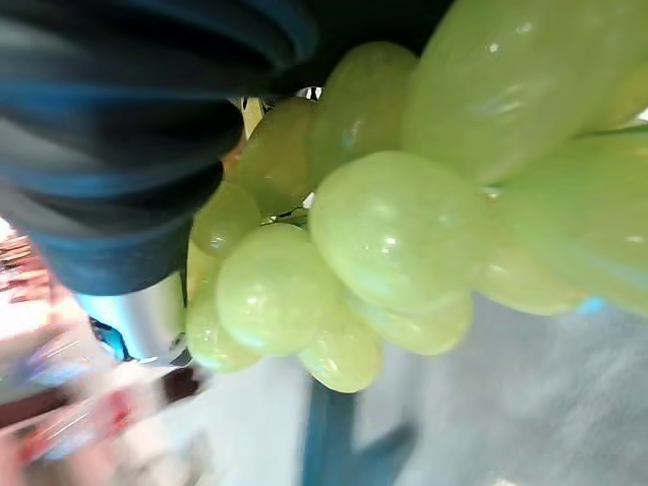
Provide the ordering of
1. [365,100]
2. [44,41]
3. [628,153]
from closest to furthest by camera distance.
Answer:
[44,41]
[628,153]
[365,100]

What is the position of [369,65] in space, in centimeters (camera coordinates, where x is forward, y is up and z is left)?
(8.0, 4.2, -1.1)

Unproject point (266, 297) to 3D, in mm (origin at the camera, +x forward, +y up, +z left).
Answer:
(70, -12, 13)

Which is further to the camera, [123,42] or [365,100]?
[365,100]

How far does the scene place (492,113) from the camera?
0.211ft

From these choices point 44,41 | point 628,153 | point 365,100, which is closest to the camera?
point 44,41

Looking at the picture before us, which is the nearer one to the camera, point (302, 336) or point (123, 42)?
point (123, 42)

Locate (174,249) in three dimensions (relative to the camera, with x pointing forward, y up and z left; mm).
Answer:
(69, -1, 33)

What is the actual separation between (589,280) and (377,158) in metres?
0.05

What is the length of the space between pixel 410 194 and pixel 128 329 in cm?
7.5

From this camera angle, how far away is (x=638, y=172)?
0.06 m

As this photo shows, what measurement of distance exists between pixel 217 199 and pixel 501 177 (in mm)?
73

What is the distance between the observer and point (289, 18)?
55 mm

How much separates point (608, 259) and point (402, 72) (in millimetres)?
57

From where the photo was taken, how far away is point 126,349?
0.278 feet

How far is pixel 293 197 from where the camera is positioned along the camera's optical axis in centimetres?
10.2

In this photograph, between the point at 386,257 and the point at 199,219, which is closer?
the point at 386,257

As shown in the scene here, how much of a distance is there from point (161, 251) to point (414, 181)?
0.176 ft

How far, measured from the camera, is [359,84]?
8.1 centimetres

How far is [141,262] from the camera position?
0.07 metres

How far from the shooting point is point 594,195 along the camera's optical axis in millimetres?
59

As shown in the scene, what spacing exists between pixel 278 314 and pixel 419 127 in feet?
0.17

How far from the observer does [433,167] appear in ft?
0.23
